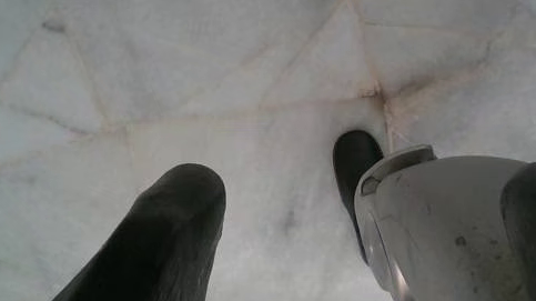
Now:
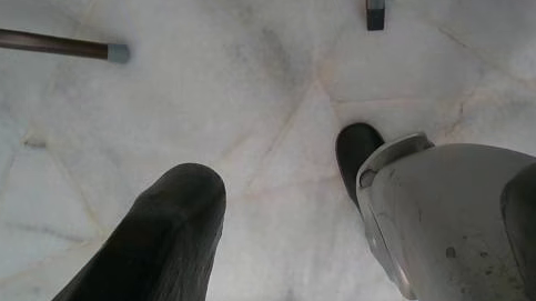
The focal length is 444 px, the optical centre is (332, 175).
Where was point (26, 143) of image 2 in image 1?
[44, 26]
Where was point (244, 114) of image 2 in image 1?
[270, 24]
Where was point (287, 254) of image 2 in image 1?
[294, 174]
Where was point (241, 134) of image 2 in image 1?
[264, 44]
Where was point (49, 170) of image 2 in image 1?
[64, 56]
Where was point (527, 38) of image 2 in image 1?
out of view
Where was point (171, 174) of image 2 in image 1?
on the gripper
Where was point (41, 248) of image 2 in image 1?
[43, 137]
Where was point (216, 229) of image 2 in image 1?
on the gripper
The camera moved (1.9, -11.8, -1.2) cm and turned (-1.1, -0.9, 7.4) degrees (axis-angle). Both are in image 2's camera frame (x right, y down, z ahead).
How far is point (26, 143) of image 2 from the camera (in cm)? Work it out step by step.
Match in image 1: (44, 26)
Lens distortion: too large to triangulate
Depth: about 60.2 cm
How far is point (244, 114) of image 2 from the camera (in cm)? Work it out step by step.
Match in image 1: (270, 24)
Lens distortion: small
With the camera's turn undone = (270, 24) rotated by (1.1, 0.9, -7.4) degrees = (257, 24)
Disparity in y = 24 - 114 = -90 px
Pixels from centre = 24 - 175 = -151 px
Depth = (focal length * move down - pixels from centre * move ahead) / disparity = (444 * (-11.8) - (-151) * (-1.2)) / (-90) = (-5239.2 - 181.2) / (-90) = -5420.4 / (-90) = 60.2 cm
